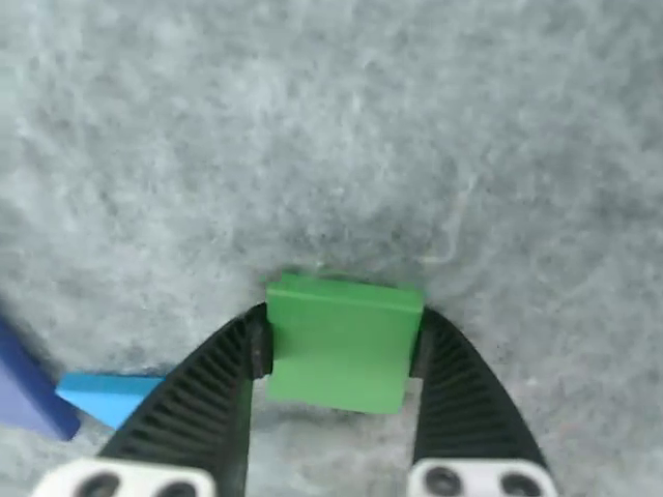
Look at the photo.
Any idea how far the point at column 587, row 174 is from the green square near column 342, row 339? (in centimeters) 6.6
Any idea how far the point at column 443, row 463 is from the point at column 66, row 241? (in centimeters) 9.8
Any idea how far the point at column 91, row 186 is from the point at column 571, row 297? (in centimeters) 11.7
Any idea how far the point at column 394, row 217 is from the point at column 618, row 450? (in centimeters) 10.3
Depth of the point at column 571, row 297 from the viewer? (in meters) 0.116
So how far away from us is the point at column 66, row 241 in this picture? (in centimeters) 11.3
